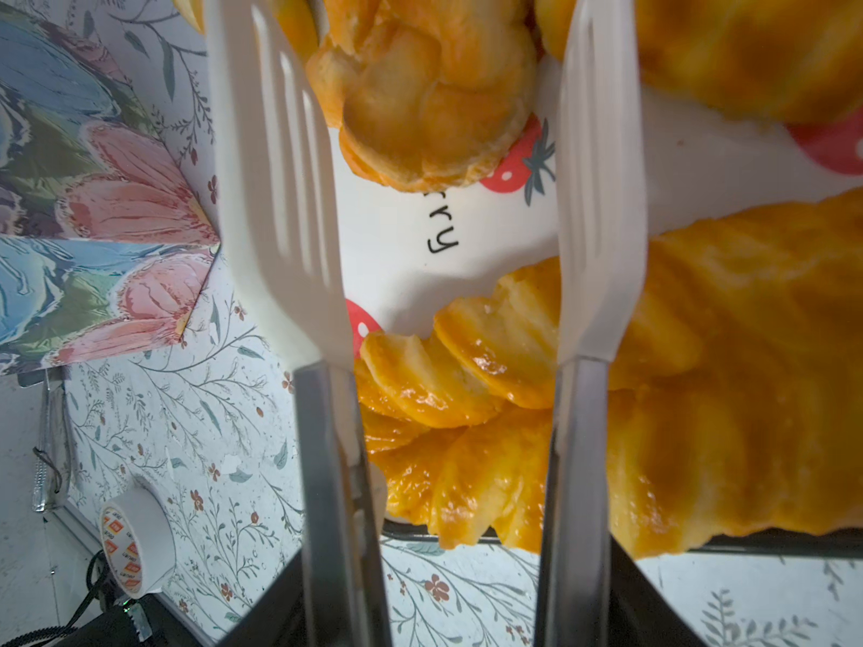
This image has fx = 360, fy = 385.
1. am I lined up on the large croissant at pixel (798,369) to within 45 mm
no
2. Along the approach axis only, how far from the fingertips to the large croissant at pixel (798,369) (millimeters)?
9 mm
